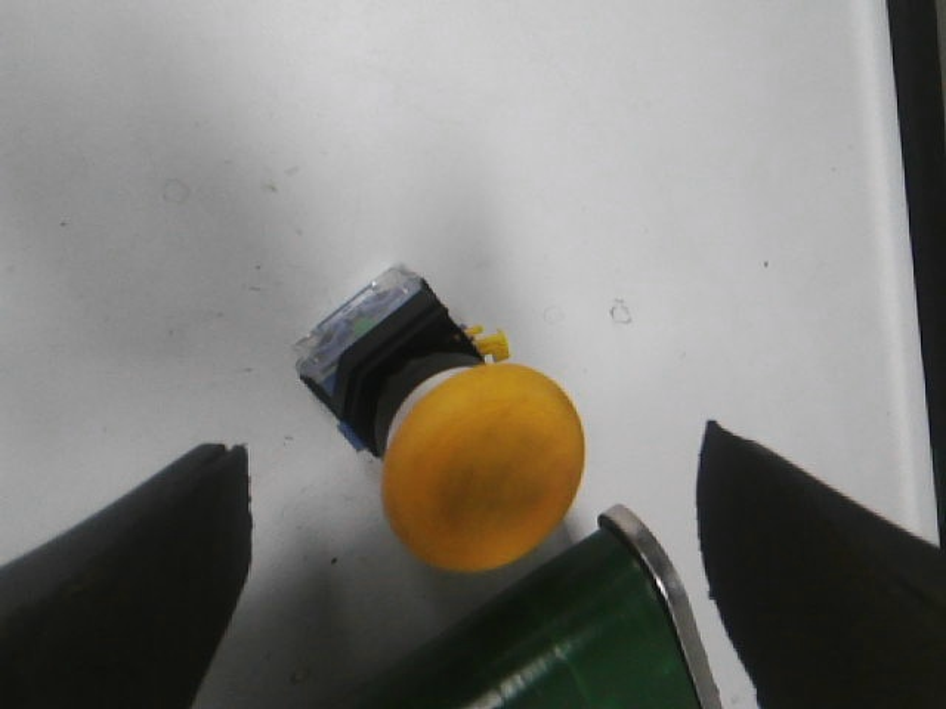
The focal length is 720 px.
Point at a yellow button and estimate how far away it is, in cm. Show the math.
Position in the image: (484, 458)
Edges: (406, 544), (560, 390)
Span in the image = sqrt((560 - 406)^2 + (544 - 390)^2) = 218 px
Real span: about 3.8 cm
Distance from the camera = focal length * real span / span in the image = 720 * 3.8 / 218 = 12.6 cm
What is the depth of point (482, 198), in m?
0.192
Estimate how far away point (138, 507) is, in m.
0.089
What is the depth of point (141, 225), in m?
0.161
